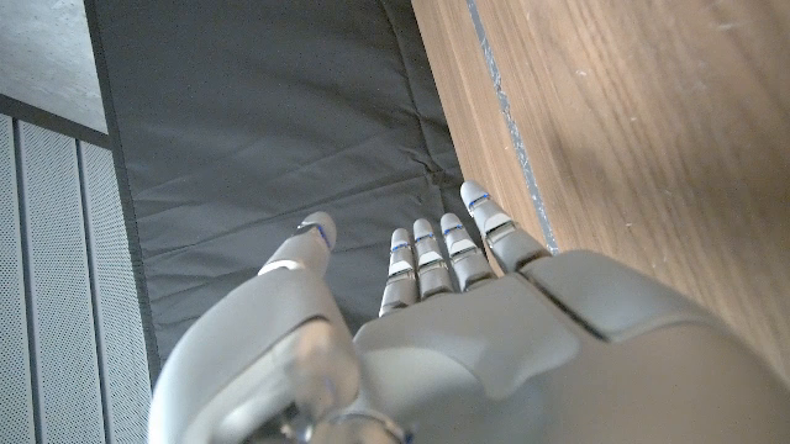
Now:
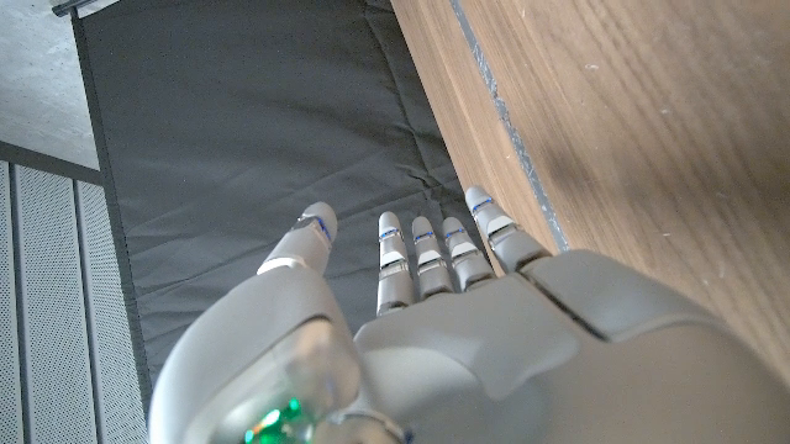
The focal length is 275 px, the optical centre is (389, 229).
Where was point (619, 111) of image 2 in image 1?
[599, 115]
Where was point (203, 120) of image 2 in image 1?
[211, 89]
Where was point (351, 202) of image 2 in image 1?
[354, 182]
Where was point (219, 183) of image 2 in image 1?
[225, 153]
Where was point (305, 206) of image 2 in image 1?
[310, 182]
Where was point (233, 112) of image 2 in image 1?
[242, 84]
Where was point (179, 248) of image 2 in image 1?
[185, 215]
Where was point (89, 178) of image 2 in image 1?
[92, 138]
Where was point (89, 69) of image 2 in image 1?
[96, 28]
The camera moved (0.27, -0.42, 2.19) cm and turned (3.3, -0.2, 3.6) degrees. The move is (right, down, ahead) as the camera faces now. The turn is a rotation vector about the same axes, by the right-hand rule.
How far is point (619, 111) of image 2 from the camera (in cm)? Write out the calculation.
Match in image 1: (599, 115)
Lens distortion: small, but non-square pixels can throw off triangulation
Depth by eye ≈ 12.9 cm
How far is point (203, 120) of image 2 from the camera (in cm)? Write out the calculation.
Match in image 1: (211, 89)
Lens distortion: small, but non-square pixels can throw off triangulation
Depth by eye ≈ 65.5 cm
